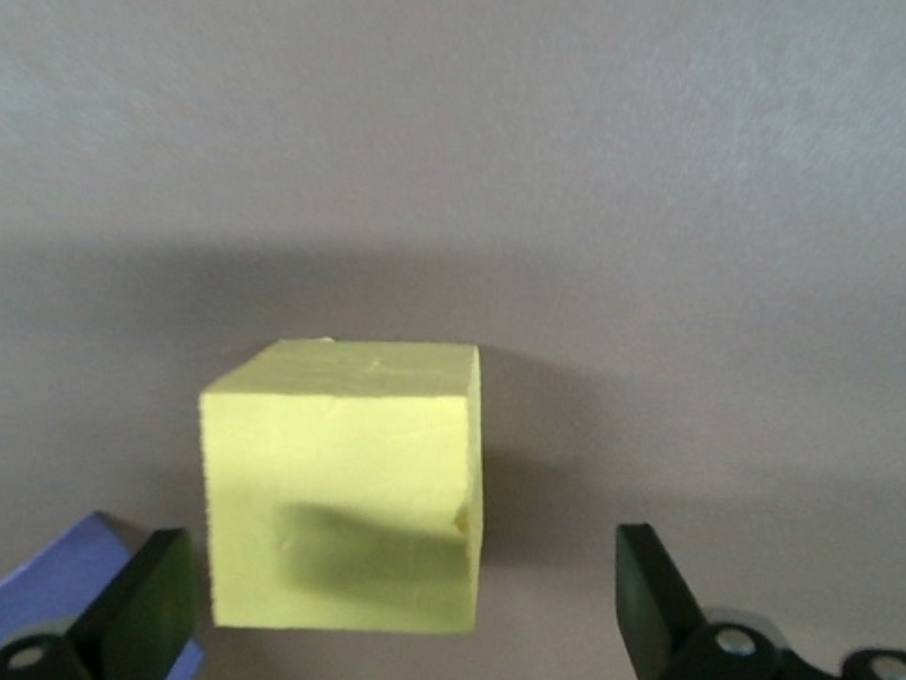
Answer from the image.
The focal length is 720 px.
### If paper is unrolled rightward across the image from beyond both, which of the yellow block near (342, 483) or the purple block near (62, 588) vanishes under it first?
the purple block

### If a flashlight at the yellow block near (342, 483) were aimed straight at the purple block near (62, 588), which way across the photo would its beam point, right or left?
left

